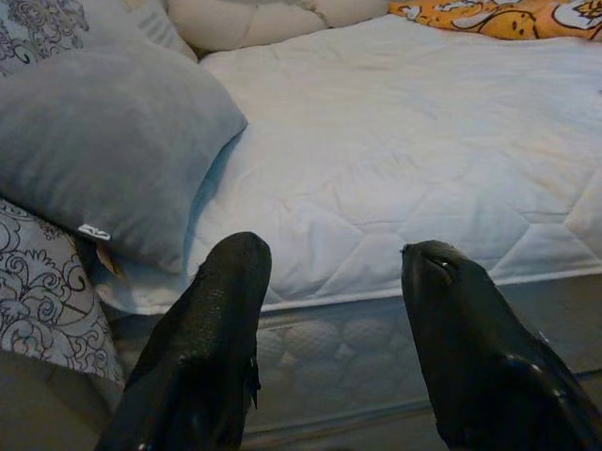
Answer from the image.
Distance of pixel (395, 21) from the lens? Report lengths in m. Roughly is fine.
1.20m

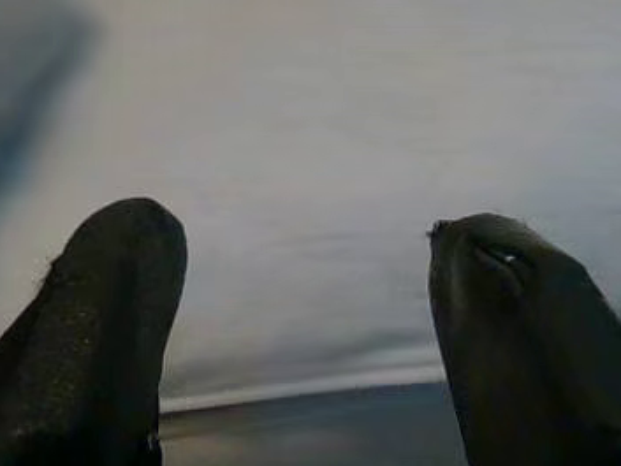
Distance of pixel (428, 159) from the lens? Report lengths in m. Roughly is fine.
0.42m

